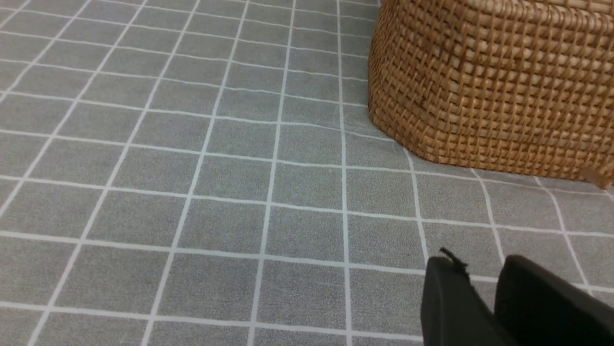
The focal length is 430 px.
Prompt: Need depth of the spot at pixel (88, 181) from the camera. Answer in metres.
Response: It's about 0.254 metres away.

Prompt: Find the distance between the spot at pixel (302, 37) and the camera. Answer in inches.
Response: Its depth is about 16.5 inches.

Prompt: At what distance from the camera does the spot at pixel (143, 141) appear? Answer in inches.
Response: Looks like 11.2 inches.

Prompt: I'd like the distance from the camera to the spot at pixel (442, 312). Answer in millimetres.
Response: Its depth is about 87 millimetres.

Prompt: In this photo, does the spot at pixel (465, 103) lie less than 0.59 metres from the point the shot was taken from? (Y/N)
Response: Y

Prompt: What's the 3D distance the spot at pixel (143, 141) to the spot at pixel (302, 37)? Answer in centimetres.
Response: 20.1 centimetres or so.

